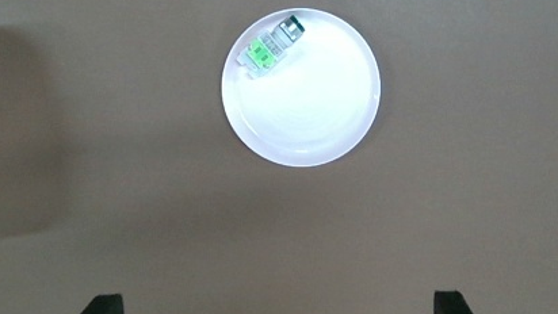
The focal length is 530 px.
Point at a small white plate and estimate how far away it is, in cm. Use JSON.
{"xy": [301, 115], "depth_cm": 62.7}
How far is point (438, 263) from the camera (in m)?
0.65
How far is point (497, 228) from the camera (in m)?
0.64
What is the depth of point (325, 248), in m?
0.65
